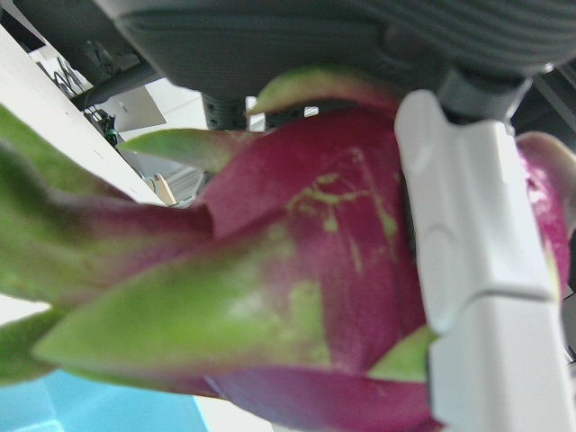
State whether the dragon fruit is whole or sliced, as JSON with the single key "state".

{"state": "whole"}

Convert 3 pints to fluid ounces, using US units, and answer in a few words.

48 US fluid ounces

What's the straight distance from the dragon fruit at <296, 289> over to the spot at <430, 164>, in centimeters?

3.3

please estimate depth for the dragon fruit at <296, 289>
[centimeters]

7.7

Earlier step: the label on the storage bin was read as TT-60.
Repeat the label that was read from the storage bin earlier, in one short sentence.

The storage bin's label was read as TT-60.

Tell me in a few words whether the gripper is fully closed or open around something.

Open, around the fruit

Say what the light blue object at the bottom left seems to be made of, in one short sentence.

It seems to be made of plastic.

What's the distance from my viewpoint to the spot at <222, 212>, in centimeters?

9.0

